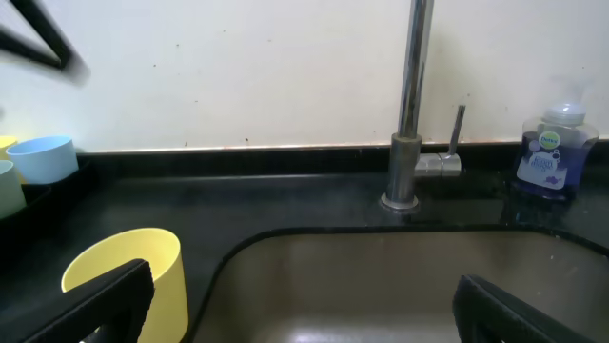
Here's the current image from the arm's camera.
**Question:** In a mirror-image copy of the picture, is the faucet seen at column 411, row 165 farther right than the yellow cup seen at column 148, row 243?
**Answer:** no

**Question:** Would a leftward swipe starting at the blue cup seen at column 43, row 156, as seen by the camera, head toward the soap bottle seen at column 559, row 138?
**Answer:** no

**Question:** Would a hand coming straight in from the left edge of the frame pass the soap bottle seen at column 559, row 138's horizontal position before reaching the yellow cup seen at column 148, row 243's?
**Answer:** no

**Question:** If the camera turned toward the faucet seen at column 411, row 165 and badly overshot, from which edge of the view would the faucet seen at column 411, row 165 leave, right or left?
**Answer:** left

